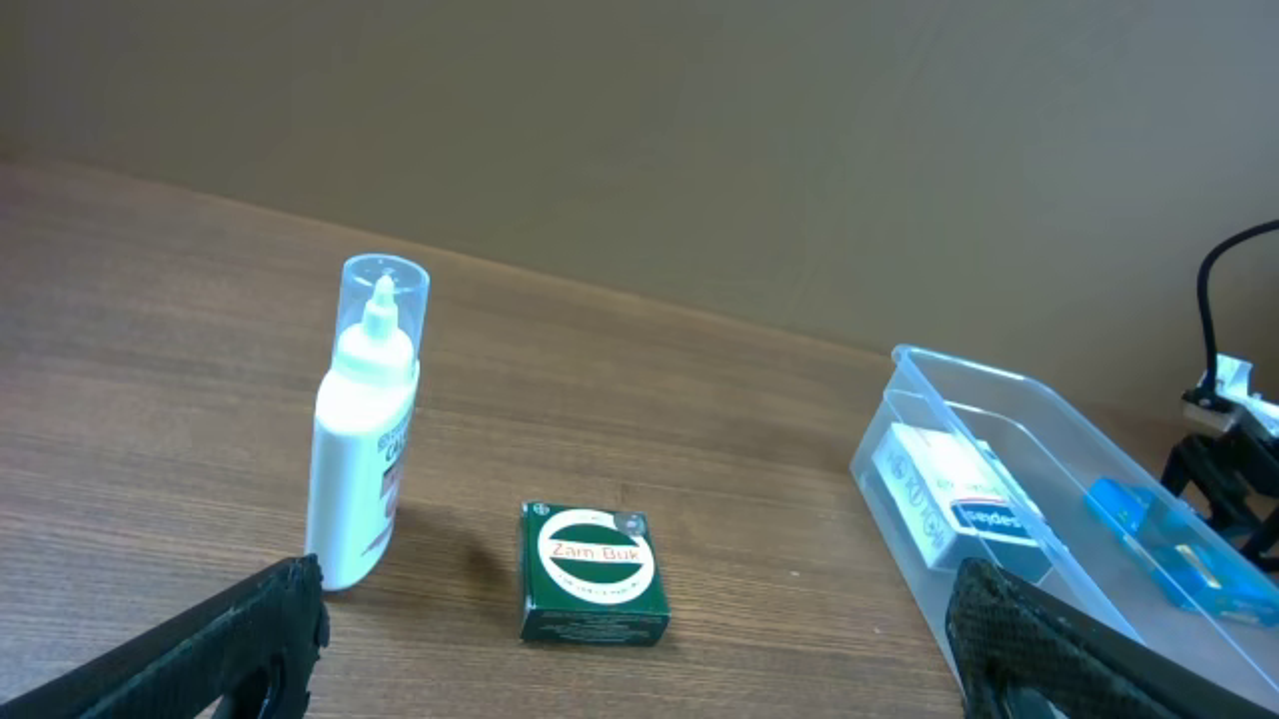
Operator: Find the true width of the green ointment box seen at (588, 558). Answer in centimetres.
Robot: Looks like 6.2 centimetres.
